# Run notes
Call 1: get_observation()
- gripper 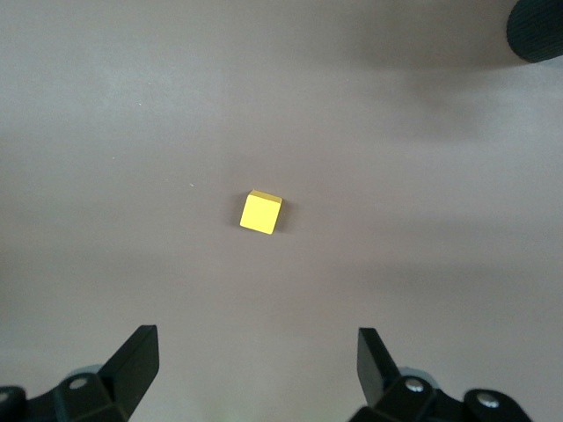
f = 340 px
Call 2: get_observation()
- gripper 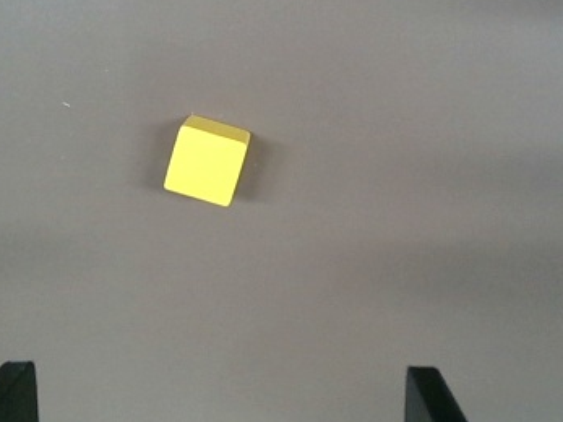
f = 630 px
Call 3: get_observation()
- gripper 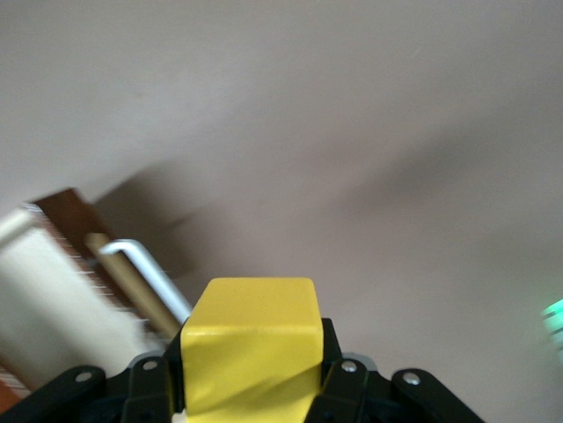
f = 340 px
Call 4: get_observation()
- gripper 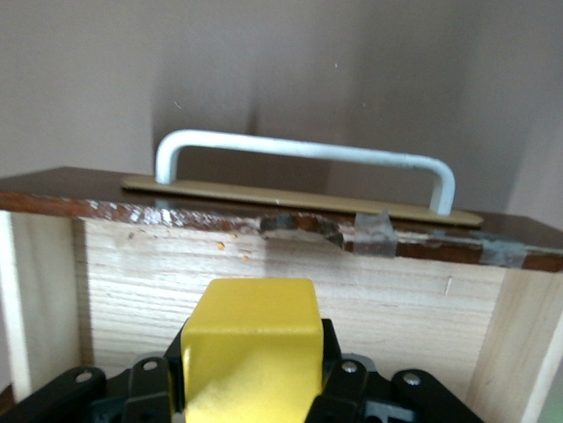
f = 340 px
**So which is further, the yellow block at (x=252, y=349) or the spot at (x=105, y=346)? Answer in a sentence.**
The spot at (x=105, y=346) is further.

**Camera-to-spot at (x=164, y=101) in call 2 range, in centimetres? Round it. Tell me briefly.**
Roughly 48 cm from the viewpoint.

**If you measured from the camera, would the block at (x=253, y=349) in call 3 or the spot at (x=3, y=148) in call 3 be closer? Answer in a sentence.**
That's the block at (x=253, y=349) in call 3.

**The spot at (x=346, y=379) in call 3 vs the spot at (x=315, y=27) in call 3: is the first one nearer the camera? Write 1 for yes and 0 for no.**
1

